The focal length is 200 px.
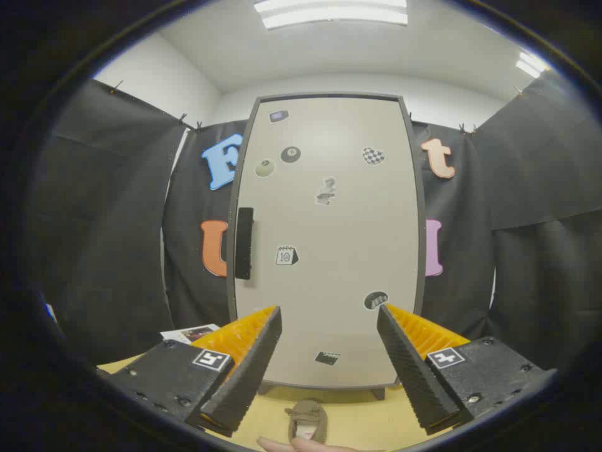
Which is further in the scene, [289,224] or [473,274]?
[473,274]

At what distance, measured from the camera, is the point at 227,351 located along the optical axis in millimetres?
78

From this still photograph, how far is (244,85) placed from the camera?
6.310 ft

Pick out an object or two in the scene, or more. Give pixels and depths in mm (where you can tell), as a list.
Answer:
- yellow wooden desk [368, 421]
- small brown shoe [308, 421]
- tall pale grey shoe cabinet [327, 245]: 413 mm
- long black handle [244, 243]: 432 mm

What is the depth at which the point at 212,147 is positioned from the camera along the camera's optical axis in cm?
121.9

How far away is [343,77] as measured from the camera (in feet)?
5.26

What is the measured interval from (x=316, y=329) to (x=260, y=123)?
619mm

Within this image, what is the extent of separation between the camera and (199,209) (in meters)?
1.13

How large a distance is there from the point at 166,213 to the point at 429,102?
2492 millimetres

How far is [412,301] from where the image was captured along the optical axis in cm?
35.7

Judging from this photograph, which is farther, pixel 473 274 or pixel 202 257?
pixel 202 257

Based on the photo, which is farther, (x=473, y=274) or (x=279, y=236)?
(x=473, y=274)

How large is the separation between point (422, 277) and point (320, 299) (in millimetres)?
227

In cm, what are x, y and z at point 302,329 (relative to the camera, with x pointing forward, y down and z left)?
(38.9, 25.9, 0.3)

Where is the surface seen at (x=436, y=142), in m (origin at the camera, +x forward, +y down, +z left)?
(0.947, -0.616, -0.831)

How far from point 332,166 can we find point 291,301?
35.4cm

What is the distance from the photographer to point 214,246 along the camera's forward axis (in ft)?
3.50

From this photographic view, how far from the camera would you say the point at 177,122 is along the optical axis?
3.619 feet
